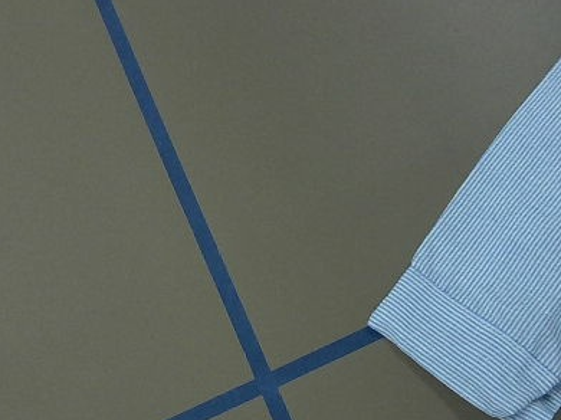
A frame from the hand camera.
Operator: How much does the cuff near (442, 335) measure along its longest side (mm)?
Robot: I'd guess 114 mm.
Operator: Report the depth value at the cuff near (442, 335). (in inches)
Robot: Close to 15.3 in.
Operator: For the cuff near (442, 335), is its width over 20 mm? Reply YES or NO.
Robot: YES
